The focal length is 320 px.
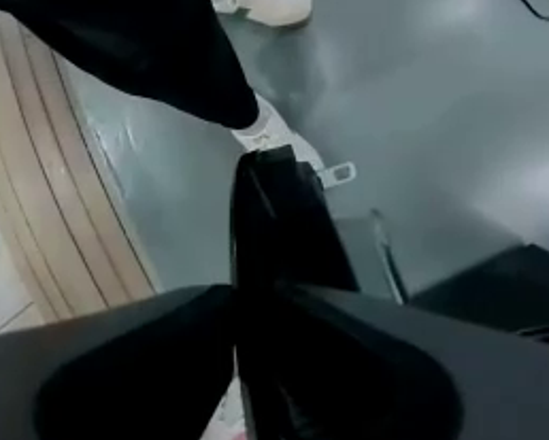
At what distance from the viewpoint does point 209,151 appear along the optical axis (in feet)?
2.298

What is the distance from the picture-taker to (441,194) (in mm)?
720

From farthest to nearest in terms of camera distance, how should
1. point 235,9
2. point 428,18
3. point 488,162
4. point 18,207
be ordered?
point 18,207, point 488,162, point 428,18, point 235,9

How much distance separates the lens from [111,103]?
2.204 feet

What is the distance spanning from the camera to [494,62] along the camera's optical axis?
61.7cm

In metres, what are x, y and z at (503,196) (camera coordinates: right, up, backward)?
(0.561, 0.030, -0.718)

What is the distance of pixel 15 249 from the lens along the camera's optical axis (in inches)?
45.50

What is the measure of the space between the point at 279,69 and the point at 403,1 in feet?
1.071

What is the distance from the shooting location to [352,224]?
2.457ft

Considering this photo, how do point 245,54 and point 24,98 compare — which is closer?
point 245,54

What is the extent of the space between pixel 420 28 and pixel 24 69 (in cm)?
129.5

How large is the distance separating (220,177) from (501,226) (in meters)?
0.700

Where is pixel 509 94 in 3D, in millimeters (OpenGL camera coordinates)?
(569, 263, -639)

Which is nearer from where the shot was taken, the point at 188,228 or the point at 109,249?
the point at 188,228

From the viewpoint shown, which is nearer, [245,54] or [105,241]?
[245,54]

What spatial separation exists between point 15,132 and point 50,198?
29.2cm

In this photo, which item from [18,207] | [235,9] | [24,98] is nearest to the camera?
[235,9]

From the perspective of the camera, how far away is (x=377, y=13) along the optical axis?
595 mm

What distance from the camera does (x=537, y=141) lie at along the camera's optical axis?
0.672 m

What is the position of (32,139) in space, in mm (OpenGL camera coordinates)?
(-890, 252, -975)

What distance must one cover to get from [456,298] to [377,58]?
1.837 ft

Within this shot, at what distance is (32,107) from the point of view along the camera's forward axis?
0.931 meters

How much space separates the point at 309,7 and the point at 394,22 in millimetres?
202
